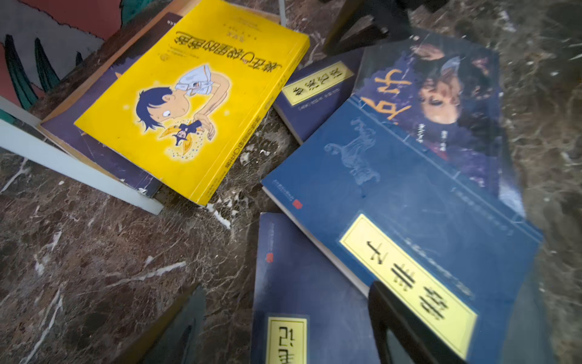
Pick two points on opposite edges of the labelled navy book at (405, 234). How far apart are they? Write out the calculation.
Physical span ≈ 13.1 cm
Edges: (363, 294), (455, 165)
Span in the image = √((455 − 363)² + (294 − 165)²) = 158 px
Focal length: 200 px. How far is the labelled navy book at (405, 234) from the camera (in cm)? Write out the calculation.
Distance from the camera = focal length × physical span / span in the image = 200 × 13.1 / 158 = 16.6 cm
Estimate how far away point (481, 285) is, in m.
0.14
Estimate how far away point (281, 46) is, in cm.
23.1
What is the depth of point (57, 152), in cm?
13.2
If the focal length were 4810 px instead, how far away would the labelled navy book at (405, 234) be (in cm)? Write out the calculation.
Distance from the camera = focal length × physical span / span in the image = 4810 × 13.1 / 158 = 398.8 cm
